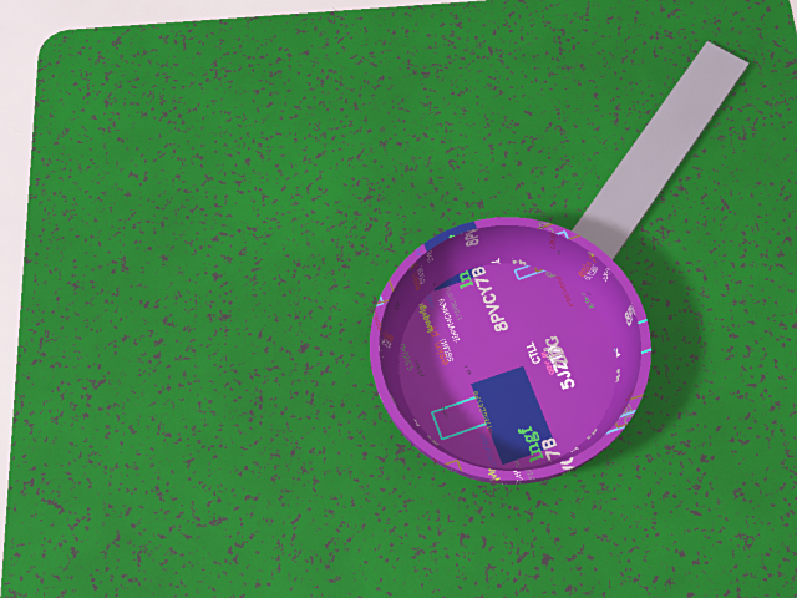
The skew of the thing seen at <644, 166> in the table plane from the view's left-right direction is 55 degrees.
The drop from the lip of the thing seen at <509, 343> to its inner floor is 21 millimetres.
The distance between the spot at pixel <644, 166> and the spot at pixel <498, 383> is 110 millimetres.
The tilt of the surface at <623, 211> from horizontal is 0 degrees.
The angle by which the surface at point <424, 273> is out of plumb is 17 degrees.
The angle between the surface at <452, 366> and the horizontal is 0 degrees.
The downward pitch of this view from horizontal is 67 degrees.
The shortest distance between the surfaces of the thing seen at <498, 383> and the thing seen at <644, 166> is 10 millimetres.
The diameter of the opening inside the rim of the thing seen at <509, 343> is 96 millimetres.
